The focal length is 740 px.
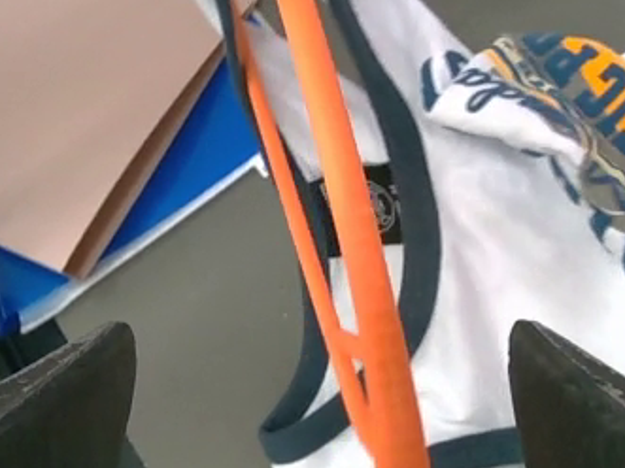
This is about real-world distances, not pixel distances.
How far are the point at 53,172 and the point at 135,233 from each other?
6.9 cm

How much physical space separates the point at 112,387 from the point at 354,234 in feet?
0.248

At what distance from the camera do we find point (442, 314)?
12.44 inches

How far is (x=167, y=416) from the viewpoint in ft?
1.334

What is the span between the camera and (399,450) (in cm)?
18.7

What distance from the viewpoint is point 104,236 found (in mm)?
464

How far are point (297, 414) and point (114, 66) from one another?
0.285m

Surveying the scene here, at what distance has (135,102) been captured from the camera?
1.612ft

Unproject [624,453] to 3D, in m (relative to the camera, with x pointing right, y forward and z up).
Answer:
(0.038, 0.089, -0.027)

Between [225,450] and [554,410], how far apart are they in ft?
0.962

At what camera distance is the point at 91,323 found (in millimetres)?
453

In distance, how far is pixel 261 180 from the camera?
1.491 ft

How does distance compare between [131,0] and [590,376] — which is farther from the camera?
[131,0]

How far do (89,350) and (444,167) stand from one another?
0.721 feet

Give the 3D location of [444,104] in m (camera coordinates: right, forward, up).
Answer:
(0.053, 0.296, 0.052)

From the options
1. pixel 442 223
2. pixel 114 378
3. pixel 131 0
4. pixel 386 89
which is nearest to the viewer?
pixel 114 378

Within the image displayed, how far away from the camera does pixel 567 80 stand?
13.17 inches

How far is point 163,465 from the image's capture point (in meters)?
0.394

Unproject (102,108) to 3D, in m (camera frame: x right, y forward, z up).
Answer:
(-0.139, 0.498, 0.084)

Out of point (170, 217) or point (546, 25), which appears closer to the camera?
point (546, 25)

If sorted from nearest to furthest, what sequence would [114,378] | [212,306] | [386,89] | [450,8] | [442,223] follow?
1. [114,378]
2. [386,89]
3. [442,223]
4. [212,306]
5. [450,8]

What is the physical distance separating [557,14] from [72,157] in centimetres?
31.4

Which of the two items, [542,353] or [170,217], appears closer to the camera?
[542,353]
